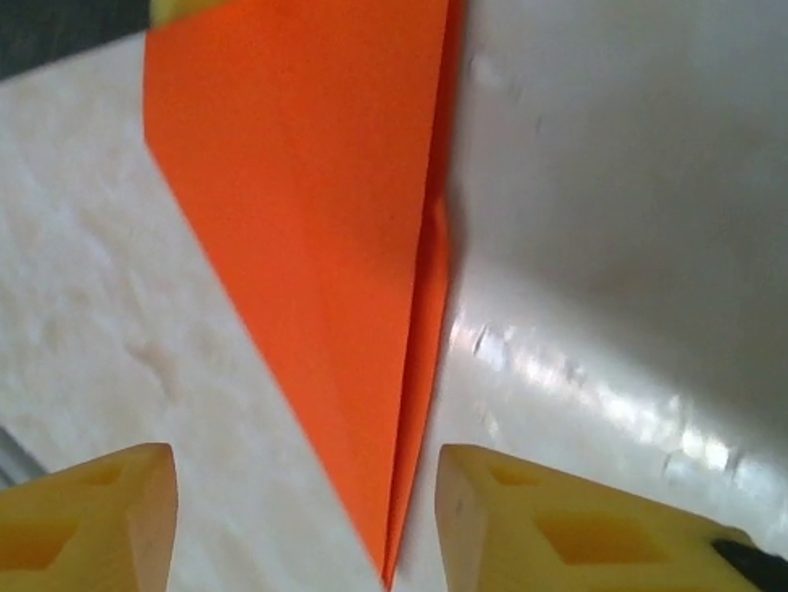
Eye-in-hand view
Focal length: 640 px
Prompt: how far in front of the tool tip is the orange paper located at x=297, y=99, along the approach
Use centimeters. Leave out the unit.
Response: 7.9

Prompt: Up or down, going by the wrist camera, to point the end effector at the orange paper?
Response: up

